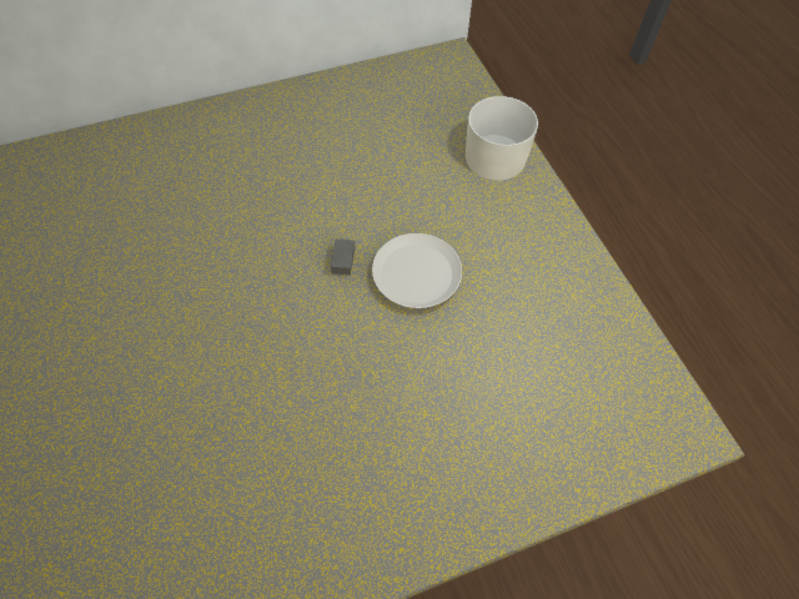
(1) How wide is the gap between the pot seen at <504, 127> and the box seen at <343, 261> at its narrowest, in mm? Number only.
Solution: 254
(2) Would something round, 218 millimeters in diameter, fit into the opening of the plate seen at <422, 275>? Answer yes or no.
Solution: no
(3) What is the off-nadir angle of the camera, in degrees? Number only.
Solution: 31
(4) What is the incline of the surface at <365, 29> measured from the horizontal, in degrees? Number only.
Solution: 90
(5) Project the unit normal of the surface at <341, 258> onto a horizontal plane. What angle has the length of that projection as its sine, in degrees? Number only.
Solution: 0
